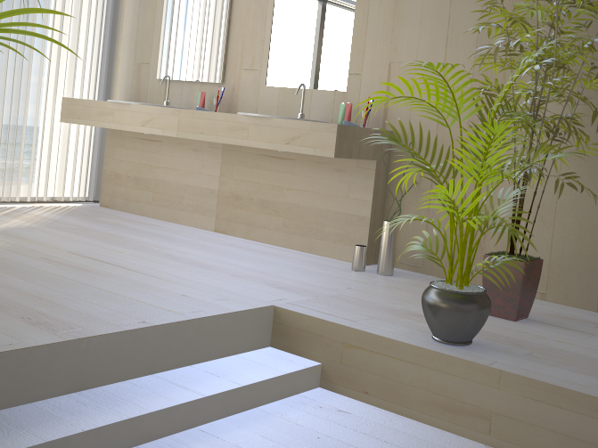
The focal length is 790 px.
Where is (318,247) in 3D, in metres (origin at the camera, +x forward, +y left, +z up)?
(4.67, -0.12, -0.13)

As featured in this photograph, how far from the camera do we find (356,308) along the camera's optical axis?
3.36 metres

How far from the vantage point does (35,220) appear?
4965 mm

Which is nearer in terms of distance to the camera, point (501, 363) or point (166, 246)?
point (501, 363)

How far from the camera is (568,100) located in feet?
10.9

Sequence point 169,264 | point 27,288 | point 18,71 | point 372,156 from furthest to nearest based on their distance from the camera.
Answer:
point 18,71 > point 372,156 > point 169,264 > point 27,288

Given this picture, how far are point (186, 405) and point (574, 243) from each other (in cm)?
216

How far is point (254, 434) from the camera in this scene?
8.60 feet

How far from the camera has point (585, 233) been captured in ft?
12.4

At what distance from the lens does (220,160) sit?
517cm

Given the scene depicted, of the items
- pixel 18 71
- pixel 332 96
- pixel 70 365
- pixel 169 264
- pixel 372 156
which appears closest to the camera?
pixel 70 365

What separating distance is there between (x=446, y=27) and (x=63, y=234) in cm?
243

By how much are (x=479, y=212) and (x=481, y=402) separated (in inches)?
28.1

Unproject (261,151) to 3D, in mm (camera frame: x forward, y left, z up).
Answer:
(4939, 232, 453)

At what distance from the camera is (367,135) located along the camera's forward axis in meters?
4.29

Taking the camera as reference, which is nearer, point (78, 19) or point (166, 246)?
point (166, 246)

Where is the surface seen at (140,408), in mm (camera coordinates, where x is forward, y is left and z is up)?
(2501, 480, -558)

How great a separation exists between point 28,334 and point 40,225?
2331mm

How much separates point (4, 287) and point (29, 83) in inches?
105

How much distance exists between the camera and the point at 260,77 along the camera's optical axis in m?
5.11

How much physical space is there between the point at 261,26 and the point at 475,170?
2.55 meters

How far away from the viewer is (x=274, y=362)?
3081 mm

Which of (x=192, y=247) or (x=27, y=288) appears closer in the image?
(x=27, y=288)
